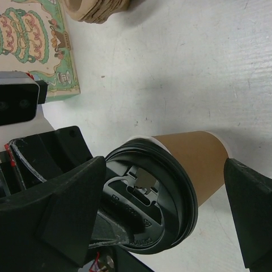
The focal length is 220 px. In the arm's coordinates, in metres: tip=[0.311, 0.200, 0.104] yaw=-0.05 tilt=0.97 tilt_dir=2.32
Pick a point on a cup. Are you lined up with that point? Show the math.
Cup: pixel (165, 164)
Going straight down, the gripper lands at: (170, 161)
Offset right in the image ≈ -0.004 m
Offset up in the image ≈ -0.003 m
Image right, in the arm's axes = (cos(yaw), sin(yaw)) = (cos(-0.05), sin(-0.05)) = (0.999, -0.050)
Image up, in the arm's axes = (-sin(yaw), cos(yaw)) = (0.050, 0.999)
Move = offset right × image right + offset up × image up = -0.004 × (0.999, -0.050) + (-0.003) × (0.050, 0.999) = (-0.004, -0.003) m
New position = tip + move = (0.311, 0.200) + (-0.004, -0.003) = (0.307, 0.197) m
Length of the move = √((-0.004)² + (-0.003)²) = 0.005 m
Lined up (within 0.02 m)? 0.005 < 0.02, so yes
